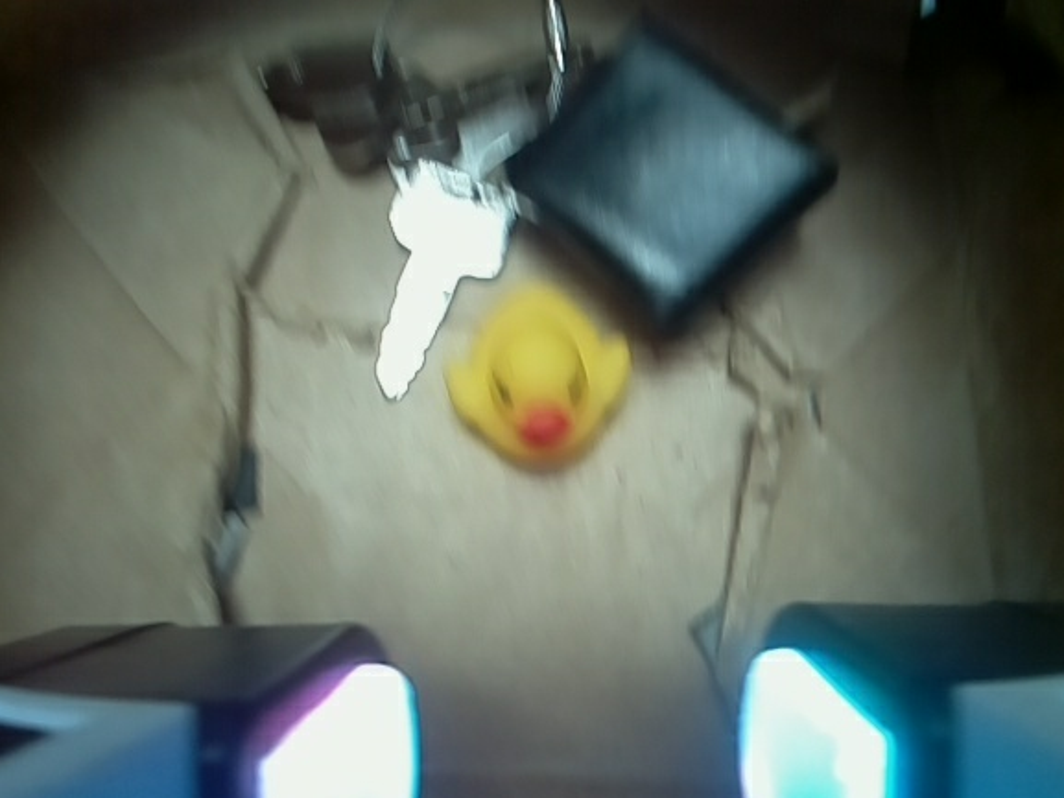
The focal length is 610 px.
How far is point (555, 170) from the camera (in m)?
0.117
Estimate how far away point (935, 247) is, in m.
0.133
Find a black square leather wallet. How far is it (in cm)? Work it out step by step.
Pixel: (662, 168)
Edge pixels: (576, 92), (751, 255)
Span in pixels = √((751 − 576)² + (255 − 92)²) = 239 px
True span ≈ 4.7 cm
Distance = focal length × true span / span in pixels = 610 × 4.7 / 239 = 12.0 cm
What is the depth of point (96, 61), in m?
0.143
